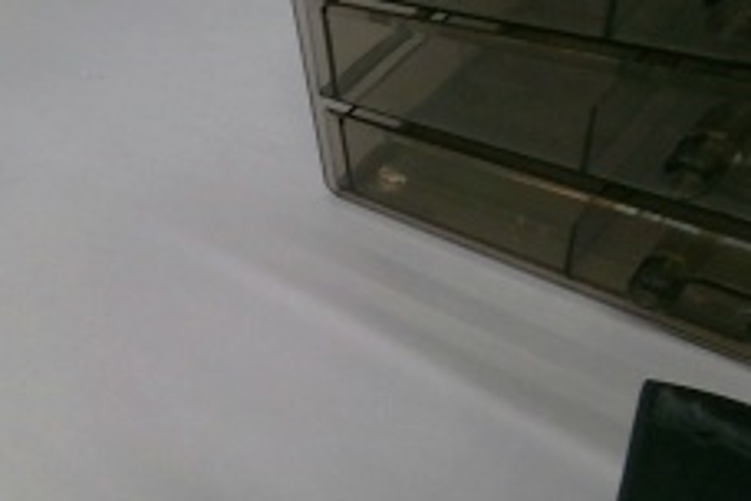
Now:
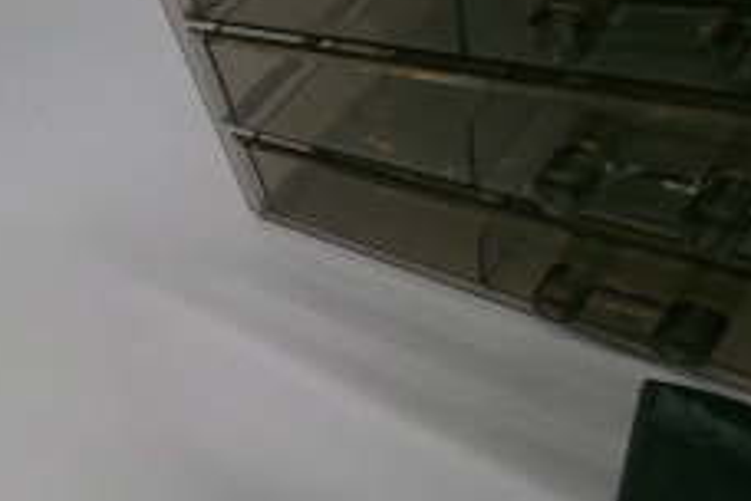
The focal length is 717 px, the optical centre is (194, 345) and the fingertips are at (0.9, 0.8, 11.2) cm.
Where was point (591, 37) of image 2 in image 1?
out of view
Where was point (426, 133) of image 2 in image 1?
[542, 115]
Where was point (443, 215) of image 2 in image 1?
[535, 201]
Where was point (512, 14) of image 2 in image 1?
out of view
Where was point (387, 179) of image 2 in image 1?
[483, 160]
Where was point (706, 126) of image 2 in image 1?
out of view
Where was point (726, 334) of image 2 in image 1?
out of view
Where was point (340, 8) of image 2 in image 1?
out of view
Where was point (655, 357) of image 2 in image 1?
[740, 350]
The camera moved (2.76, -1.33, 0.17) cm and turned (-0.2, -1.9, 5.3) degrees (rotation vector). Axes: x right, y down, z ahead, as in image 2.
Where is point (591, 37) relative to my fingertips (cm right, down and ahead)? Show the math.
Same point in image 1: out of view, so can't triangulate
Estimated depth ≈ 10.5 cm
Right of the camera = (x − centre x) × depth ÷ focal length = (591 − 194) × 10.5 ÷ 717 = 5.8 cm
Down from the camera = (y − centre y) × depth ÷ focal length = (37 − 345) × 10.5 ÷ 717 = -4.5 cm
From the fingertips = (right, down, depth) − fingertips = (5.8, -4.5, 10.5) − (0.9, 0.8, 11.2) = (4.9, -5.3, -0.7) cm
Would closing now pinch that exact spot? no
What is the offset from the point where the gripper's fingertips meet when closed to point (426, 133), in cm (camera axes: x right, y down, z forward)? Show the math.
Same point in image 1: (542, 115)
Lens distortion: small
Corrected for the turn = (542, 115) rotated by (0.2, 1.9, -5.3) degrees = (549, 76)
Shift in x = 549 − 426 = 123 px
Pixels from centre = 549 − 194 = 355 px
Depth = (focal length × move right − pixels from centre × move ahead) ÷ shift = (717 × 2.76 − 355 × 0.17) ÷ 123 = (1978.92 − 60.35) ÷ 123 = 1918.57 ÷ 123 = 15.6 cm
Right of the camera = (x − centre x) × depth ÷ focal length = (426 − 194) × 15.6 ÷ 717 = 5.0 cm
Down from the camera = (y − centre y) × depth ÷ focal length = (133 − 345) × 15.6 ÷ 717 = -4.6 cm
From the fingertips = (right, down, depth) − fingertips = (5.0, -4.6, 15.6) − (0.9, 0.8, 11.2) = (4.1, -5.4, 4.4) cm
Would closing now pinch that exact spot? no
